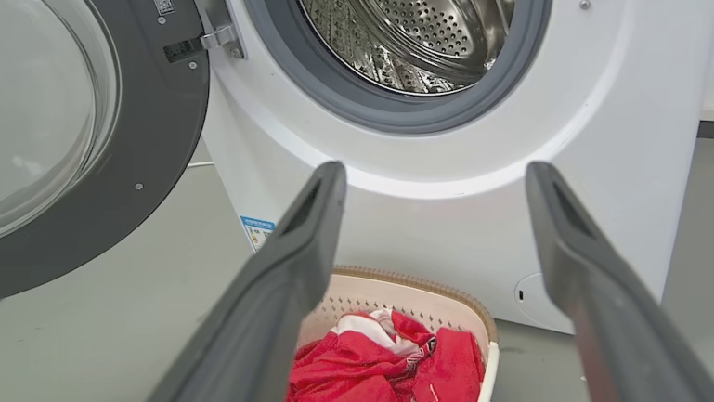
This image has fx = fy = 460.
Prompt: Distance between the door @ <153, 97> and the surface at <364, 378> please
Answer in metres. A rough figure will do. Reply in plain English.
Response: The 3D distance between the door @ <153, 97> and the surface at <364, 378> comes to 0.39 m.

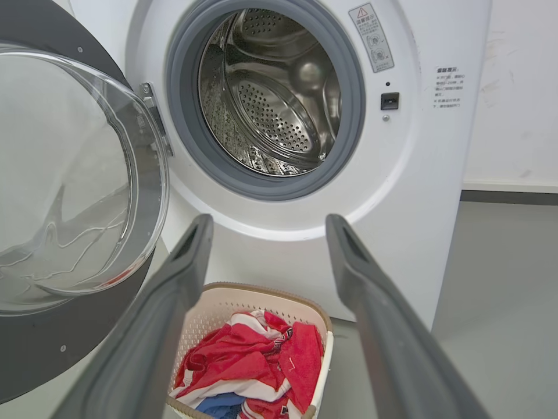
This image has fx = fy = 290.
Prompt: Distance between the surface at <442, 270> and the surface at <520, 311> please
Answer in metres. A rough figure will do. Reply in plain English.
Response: The 3D distance between the surface at <442, 270> and the surface at <520, 311> comes to 0.31 m.

